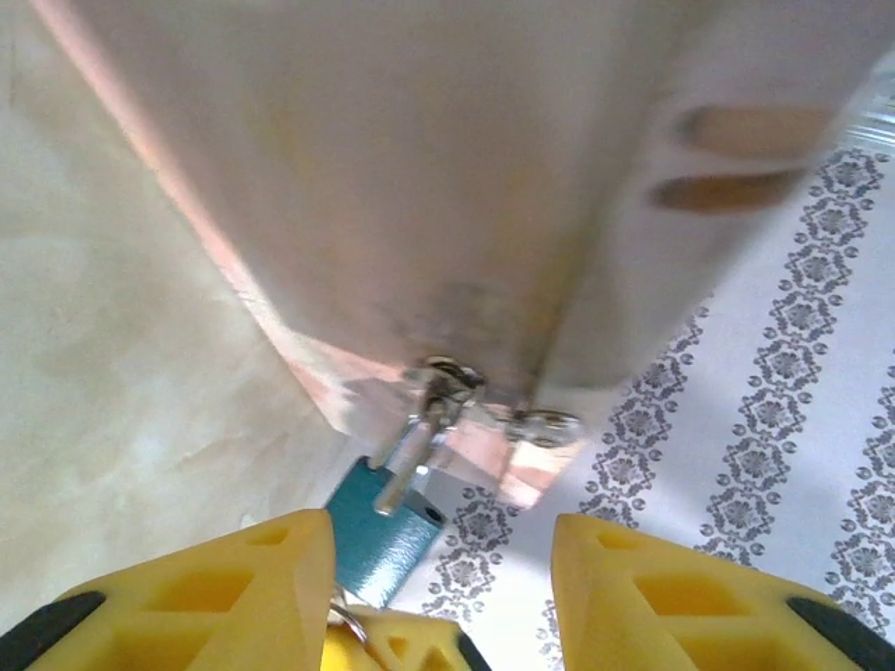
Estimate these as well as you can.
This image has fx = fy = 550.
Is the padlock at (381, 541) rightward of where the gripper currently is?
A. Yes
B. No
B.
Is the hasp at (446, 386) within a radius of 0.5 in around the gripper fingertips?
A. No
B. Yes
A.
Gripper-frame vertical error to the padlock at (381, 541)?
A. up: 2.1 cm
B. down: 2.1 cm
B.
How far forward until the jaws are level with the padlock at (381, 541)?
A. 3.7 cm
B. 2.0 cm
B.
